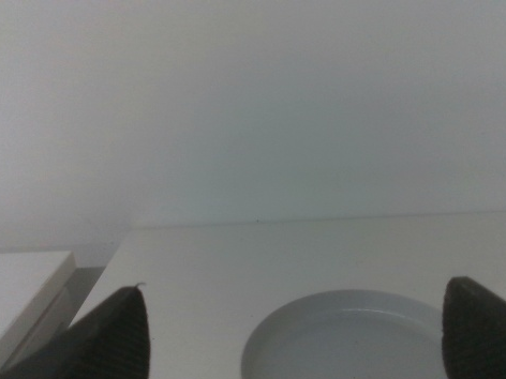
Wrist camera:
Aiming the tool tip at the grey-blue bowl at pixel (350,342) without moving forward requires 57 mm right and 199 mm down.
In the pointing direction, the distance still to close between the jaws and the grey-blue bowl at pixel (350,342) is 247 mm.
